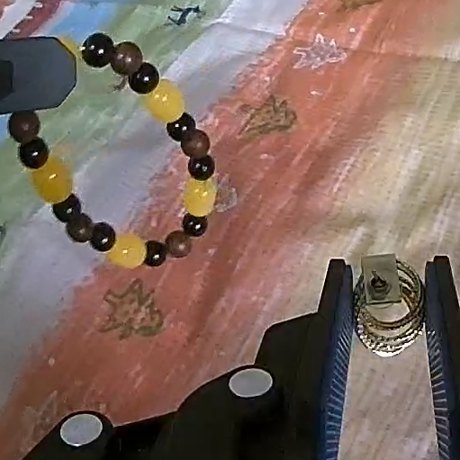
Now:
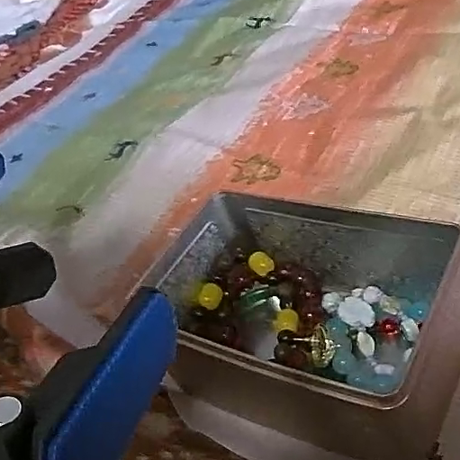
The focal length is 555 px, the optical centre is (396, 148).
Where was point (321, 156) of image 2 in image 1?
[218, 304]
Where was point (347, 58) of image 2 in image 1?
[285, 97]
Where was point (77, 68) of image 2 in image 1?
out of view
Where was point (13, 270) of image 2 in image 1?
moved
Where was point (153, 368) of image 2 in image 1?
on the gripper
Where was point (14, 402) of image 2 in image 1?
on the gripper
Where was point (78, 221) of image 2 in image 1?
out of view
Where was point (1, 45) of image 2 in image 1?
out of view
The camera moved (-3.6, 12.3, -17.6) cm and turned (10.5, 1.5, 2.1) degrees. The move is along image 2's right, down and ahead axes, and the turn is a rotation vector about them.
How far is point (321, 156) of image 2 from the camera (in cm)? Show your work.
Same point in image 1: (218, 304)
Lens distortion: too large to triangulate
Estimated depth ≈ 41.8 cm
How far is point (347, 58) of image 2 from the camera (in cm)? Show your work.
Same point in image 1: (285, 97)
Lens distortion: small
Corrected for the turn = (285, 97) rotated by (-10.5, -1.5, -2.1) degrees = (270, 203)
Disparity in y = 203 - 58 = 145 px
Pixels from centre = 203 - 148 = 55 px
Depth = (focal length * move down - pixels from centre * move ahead) / disparity = (555 * 12.3 - 55 * (-17.6)) / 145 = (6826.5 - (-968)) / 145 = 7794.5 / 145 = 53.8 cm
